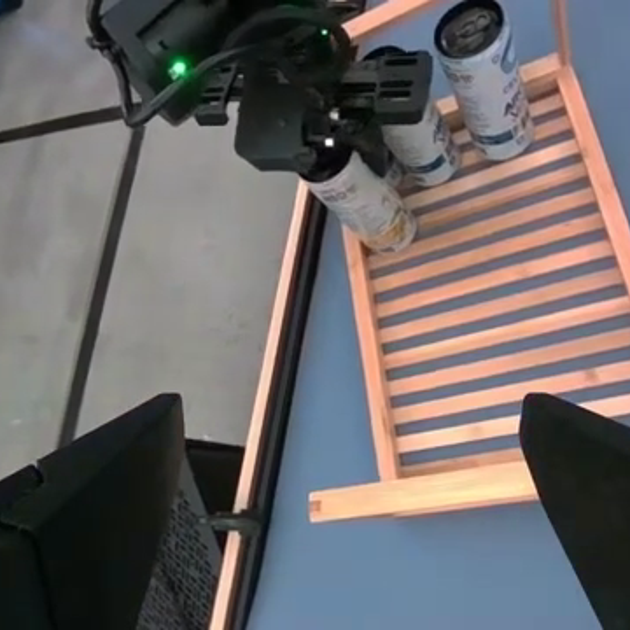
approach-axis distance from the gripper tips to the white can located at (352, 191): 0.401 meters
